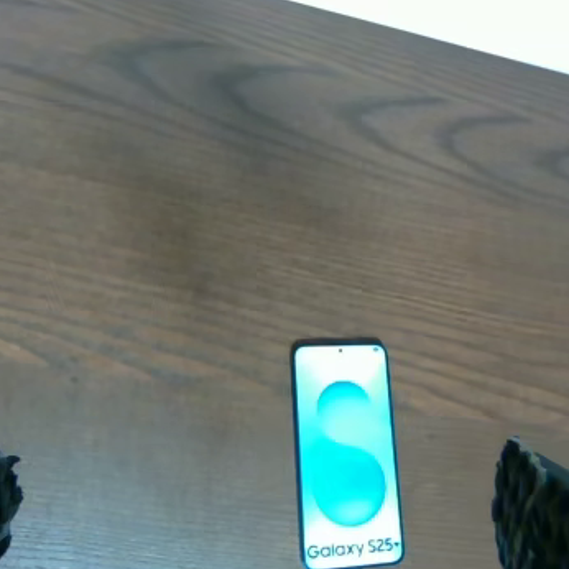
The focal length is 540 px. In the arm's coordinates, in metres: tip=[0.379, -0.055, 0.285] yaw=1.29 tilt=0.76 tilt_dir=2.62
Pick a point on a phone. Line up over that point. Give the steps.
Phone: pixel (349, 510)
Spot straight below the gripper: (164, 452)
Error right in the picture ≈ 0.131 m
Error up in the picture ≈ -0.039 m
Picture right, in the arm's axes = (cos(yaw), sin(yaw)) = (cos(1.29), sin(1.29)) = (0.277, 0.961)
Picture up, in the arm's axes = (-sin(yaw), cos(yaw)) = (-0.961, 0.277)
Move = error right * picture right + error up * picture up = 0.131 * (0.277, 0.961) + (-0.039) * (-0.961, 0.277) = (0.074, 0.115) m
New position = tip + move = (0.379, -0.055) + (0.074, 0.115) = (0.453, 0.060) m
Length of the move = sqrt(0.074^2 + 0.115^2) = 0.137 m
Lined up to begin with (within 0.02 m)? 0.137 >= 0.02, so no
